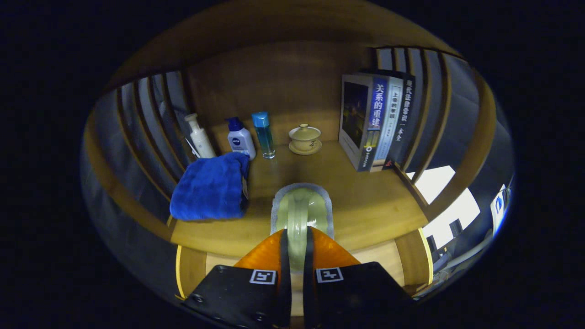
Query: what depth is the spot at pixel (348, 148) at
No need to be exact. Say it as you would aloud.
Result: three hundred ninety-three millimetres
Query: Quick one: the spot at pixel (385, 84) or the white pump bottle at (200, 137), which is farther out from the camera?
Result: the white pump bottle at (200, 137)
Query: Please verify whether the lens is less than 610 millimetres from the wooden countertop at (365, 200). Return a boolean.
Result: true
Query: From where the camera is, is the spot at pixel (363, 237) the more distant one compared to the blue-capped white bottle at (241, 139)? Return a boolean.
Result: false
Query: How far off is the spot at pixel (241, 102) from whoever took this picture? No need to be exact. Say it as you would aloud.
Result: three hundred sixty-five millimetres
